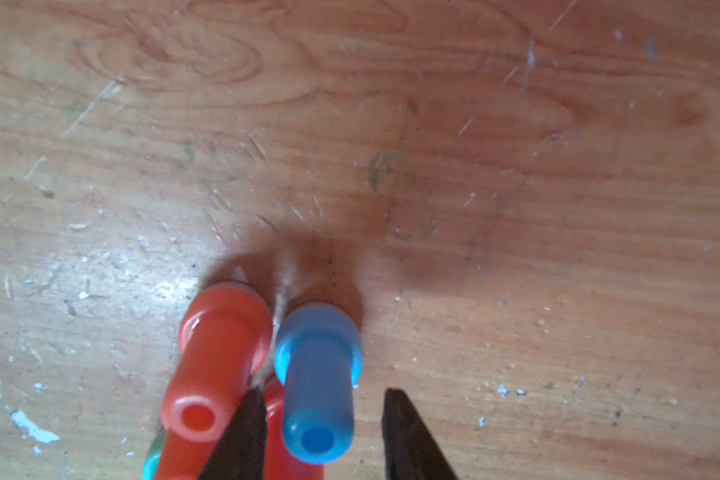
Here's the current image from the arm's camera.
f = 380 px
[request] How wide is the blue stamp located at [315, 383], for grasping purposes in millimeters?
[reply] 19 mm.
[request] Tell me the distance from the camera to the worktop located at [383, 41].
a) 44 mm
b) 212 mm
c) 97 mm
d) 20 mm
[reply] c
